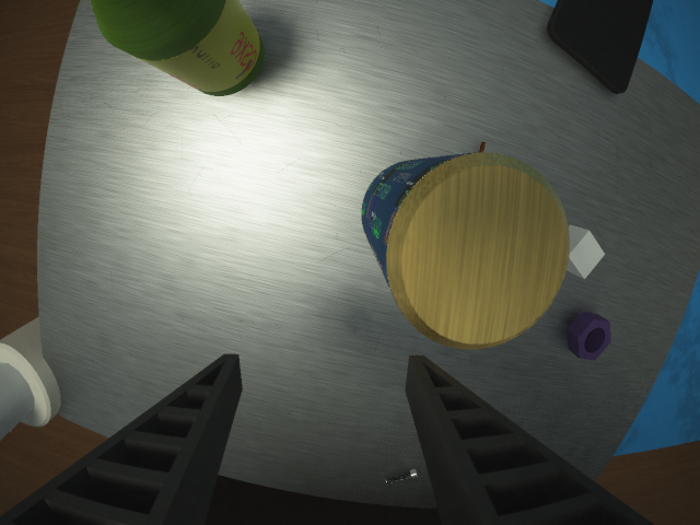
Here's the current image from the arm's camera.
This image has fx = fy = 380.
Is the distance from the camera to the can at (468, 245) greater than the distance to the block at (583, 252)? no
Is the distance from the camera to the nut at (595, 339) greater than the distance to the spot at (100, 72)? yes
Is the distance from the camera to the bolt at (403, 476) greater than the distance to the bottle at (187, 39)? yes
Is the distance from the camera to the spot at (306, 399) greater than the distance to the spot at (259, 48)? yes
